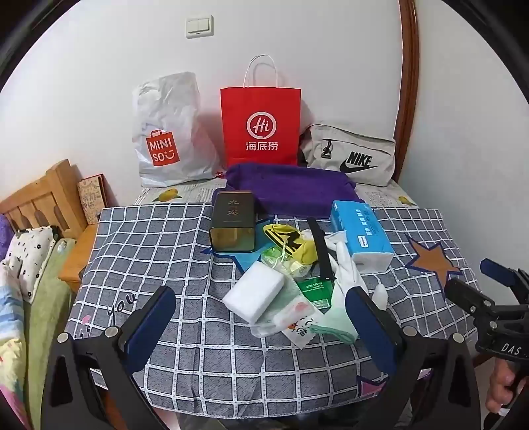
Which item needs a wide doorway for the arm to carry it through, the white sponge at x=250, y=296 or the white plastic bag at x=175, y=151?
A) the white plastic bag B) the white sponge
A
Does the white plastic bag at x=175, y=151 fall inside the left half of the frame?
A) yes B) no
A
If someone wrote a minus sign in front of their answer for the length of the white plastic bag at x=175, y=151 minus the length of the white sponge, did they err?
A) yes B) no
A
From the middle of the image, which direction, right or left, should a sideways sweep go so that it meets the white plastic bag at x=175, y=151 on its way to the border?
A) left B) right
A
